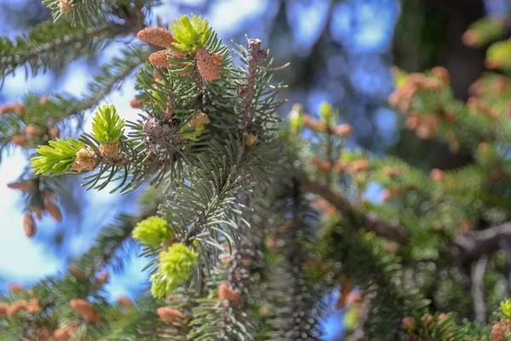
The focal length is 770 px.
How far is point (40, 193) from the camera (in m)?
0.492
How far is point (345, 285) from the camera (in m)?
0.563
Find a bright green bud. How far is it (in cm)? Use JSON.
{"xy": [173, 269], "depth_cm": 36.3}
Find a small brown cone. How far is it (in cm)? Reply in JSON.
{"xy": [156, 37], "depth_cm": 38.7}
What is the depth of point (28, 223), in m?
0.480
